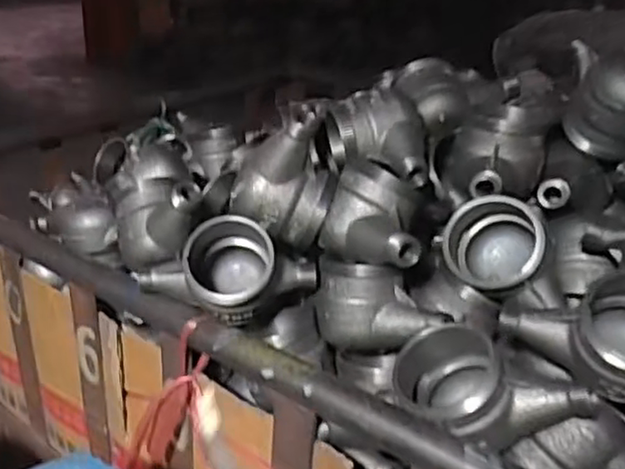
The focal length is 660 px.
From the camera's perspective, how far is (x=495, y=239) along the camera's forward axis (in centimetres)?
64.3

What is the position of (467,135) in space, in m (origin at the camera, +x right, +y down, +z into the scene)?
(0.142, -0.091, 0.648)

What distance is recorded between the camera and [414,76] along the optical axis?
2.414 feet

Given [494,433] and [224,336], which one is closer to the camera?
[494,433]

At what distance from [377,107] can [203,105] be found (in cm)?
79.7

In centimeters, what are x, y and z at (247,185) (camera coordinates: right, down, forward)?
(-5.8, -4.2, 58.1)

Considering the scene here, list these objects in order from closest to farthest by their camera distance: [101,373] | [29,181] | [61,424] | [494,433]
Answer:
[494,433]
[101,373]
[61,424]
[29,181]

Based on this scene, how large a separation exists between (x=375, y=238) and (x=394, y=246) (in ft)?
0.111

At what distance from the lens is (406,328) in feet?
1.861

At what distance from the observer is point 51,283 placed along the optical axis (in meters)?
0.724

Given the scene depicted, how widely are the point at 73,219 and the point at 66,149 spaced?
0.464 meters

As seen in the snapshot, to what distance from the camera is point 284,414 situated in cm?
54.7

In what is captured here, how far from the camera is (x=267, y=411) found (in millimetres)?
567

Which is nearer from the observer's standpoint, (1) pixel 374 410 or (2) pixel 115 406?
(1) pixel 374 410

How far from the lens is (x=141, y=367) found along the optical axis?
2.156ft

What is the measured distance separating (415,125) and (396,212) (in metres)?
0.114

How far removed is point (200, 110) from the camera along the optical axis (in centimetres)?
137.2

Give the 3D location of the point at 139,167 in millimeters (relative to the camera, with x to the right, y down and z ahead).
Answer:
(-188, -73, 706)

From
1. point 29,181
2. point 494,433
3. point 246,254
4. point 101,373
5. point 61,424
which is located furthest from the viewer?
point 29,181

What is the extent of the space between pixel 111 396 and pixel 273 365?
0.892 ft

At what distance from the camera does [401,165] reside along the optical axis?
625mm

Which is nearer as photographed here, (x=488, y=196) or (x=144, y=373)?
(x=488, y=196)

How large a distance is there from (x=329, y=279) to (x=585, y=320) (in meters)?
0.206
